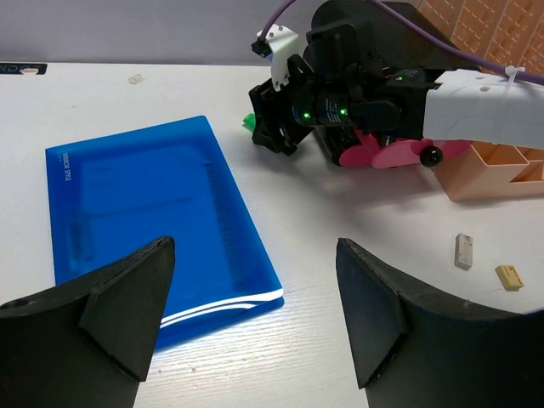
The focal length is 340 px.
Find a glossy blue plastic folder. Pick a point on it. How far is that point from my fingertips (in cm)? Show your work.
Where the fingertips would meet: pixel (253, 244), depth ≈ 14.9 cm
Glossy blue plastic folder: pixel (125, 190), depth ≈ 45.0 cm
Ahead = object depth - fingertip depth = 45.0 - 14.9 = 30.1 cm
Right of the fingertips ≈ -18.4 cm
Down from the fingertips ≈ -3.9 cm
Straight-line distance = sqrt(ahead^2 + right^2 + down^2) = sqrt(30.1^2 + (-18.4)^2 + (-3.9)^2) = 35.5 cm
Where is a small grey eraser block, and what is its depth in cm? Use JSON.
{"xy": [463, 241], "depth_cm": 49.5}
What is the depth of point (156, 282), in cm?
12.6
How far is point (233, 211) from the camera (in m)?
0.455
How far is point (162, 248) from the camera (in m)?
0.133
